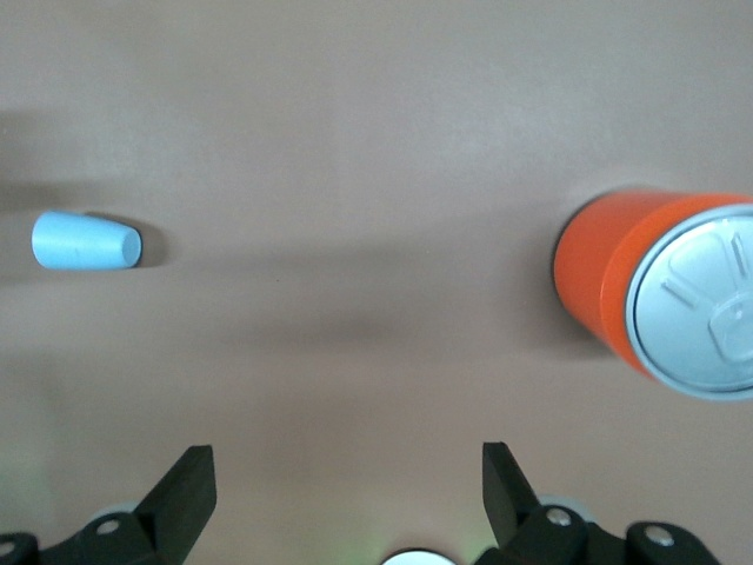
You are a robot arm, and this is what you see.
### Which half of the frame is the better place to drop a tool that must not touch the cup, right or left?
right

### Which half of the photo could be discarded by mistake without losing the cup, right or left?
right

